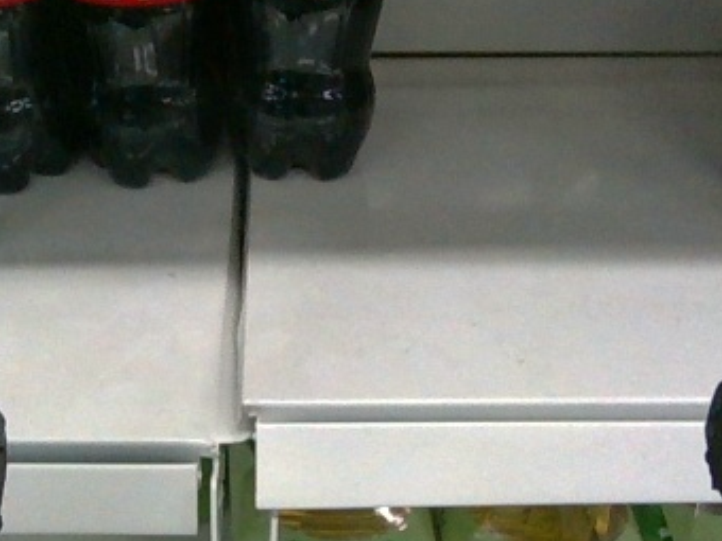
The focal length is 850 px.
Determine whether the point at (x=674, y=274) or the point at (x=207, y=433) is closer to the camera. Use a full sentence.
The nearer to the camera, of the point at (x=674, y=274) and the point at (x=207, y=433), is the point at (x=207, y=433).

Determine whether the point at (x=606, y=332) or the point at (x=228, y=192) is closer to the camera. Use a full sentence.
Between the point at (x=606, y=332) and the point at (x=228, y=192), the one more in the foreground is the point at (x=606, y=332).

How far would I have to move to get from the point at (x=674, y=274) to the point at (x=396, y=308) in a straight line? Use a full sentence.
Between the point at (x=674, y=274) and the point at (x=396, y=308), the distance is 12.6 cm.

